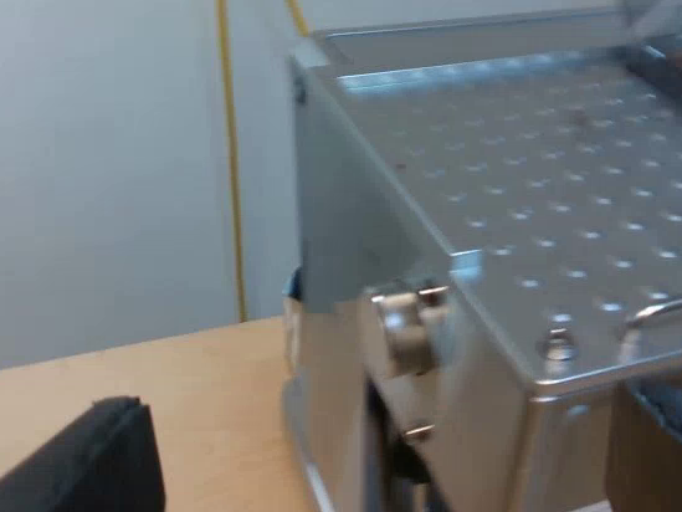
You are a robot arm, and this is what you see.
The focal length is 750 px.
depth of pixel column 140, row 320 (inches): 48
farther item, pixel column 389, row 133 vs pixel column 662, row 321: pixel column 389, row 133
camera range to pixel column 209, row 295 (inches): 49
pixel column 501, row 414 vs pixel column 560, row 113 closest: pixel column 501, row 414
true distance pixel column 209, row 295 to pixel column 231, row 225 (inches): 5
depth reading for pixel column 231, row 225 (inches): 46
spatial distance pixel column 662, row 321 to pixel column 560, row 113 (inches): 6
